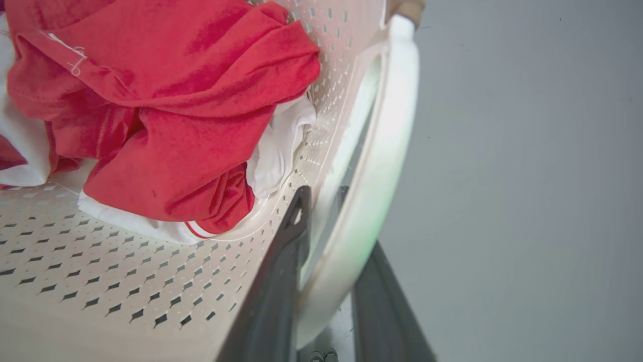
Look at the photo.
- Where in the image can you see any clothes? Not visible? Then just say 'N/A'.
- (166, 101)
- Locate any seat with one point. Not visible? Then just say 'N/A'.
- N/A
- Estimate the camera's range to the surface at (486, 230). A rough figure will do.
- 45 cm, roughly.
